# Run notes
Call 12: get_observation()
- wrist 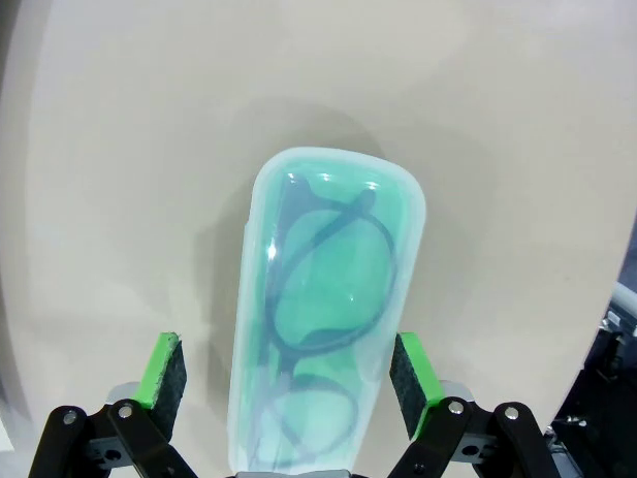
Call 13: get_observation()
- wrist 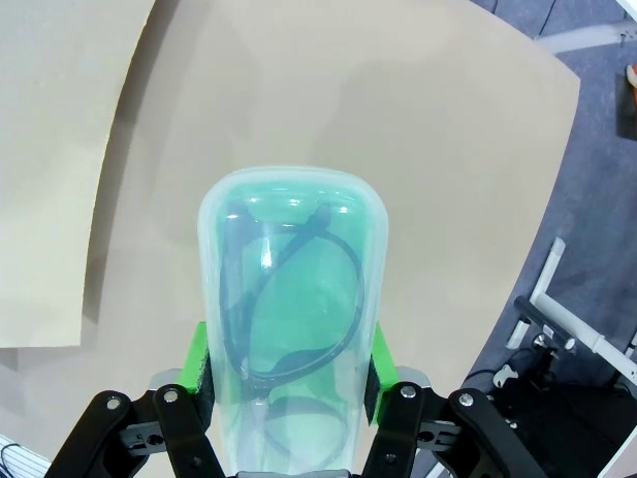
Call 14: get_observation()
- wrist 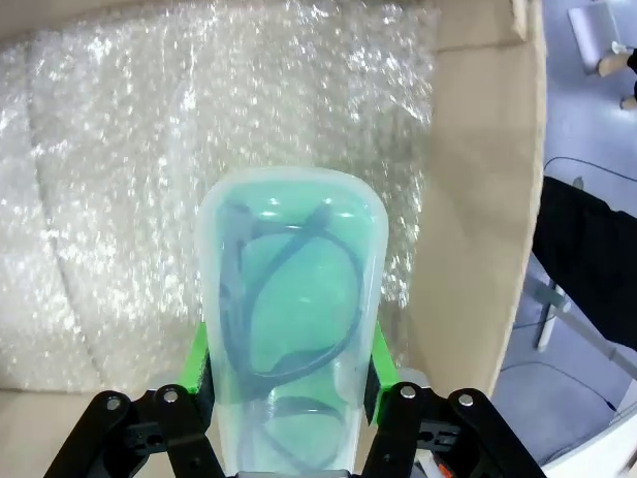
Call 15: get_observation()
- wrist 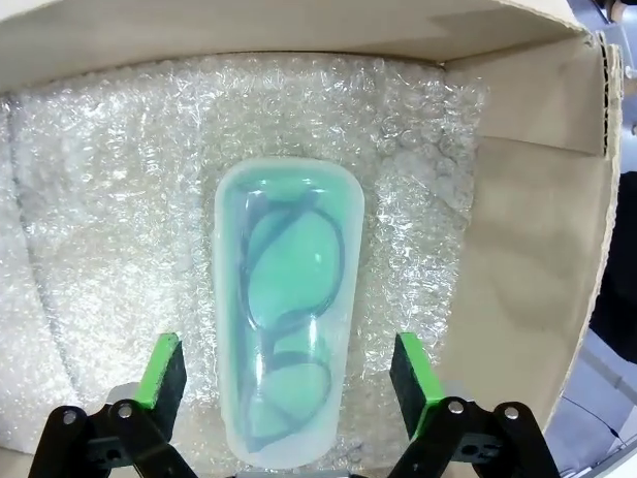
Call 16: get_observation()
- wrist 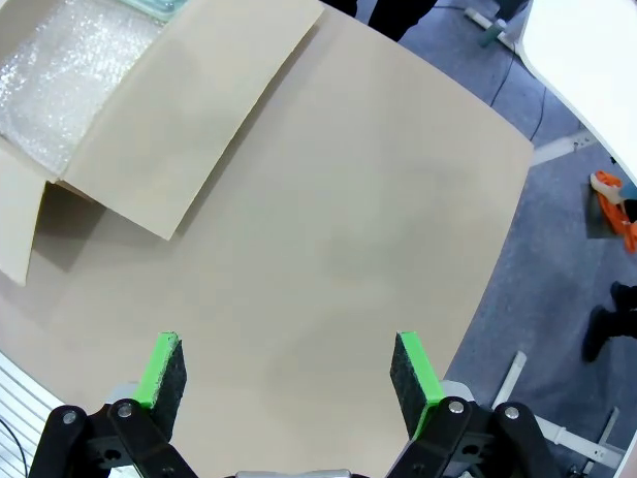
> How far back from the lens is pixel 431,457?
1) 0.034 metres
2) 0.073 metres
2
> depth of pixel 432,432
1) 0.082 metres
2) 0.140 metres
1
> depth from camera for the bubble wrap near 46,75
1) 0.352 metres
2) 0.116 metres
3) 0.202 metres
1
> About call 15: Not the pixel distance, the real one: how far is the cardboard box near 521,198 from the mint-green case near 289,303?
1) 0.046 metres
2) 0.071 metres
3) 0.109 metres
3
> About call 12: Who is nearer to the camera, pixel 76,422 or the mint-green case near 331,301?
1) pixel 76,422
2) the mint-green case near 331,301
1
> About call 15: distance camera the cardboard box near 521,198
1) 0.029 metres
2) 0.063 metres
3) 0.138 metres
3
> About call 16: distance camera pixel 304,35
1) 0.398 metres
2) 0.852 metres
1
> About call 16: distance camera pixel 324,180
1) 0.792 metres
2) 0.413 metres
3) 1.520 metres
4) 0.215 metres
2
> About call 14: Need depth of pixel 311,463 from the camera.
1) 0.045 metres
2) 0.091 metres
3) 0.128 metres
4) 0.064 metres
3
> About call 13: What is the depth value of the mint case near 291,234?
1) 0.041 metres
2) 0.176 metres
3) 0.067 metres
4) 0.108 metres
4
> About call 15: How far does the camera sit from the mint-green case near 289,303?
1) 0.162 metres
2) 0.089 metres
1
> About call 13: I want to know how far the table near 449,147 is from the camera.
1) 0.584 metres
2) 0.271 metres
2
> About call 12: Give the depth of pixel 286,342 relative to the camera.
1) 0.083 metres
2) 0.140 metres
2
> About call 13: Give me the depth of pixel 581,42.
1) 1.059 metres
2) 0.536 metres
2
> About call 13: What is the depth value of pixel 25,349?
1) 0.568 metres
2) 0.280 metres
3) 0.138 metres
2
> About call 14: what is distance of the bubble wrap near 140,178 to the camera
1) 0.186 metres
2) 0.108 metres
1
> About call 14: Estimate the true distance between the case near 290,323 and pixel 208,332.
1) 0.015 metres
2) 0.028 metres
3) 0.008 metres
2
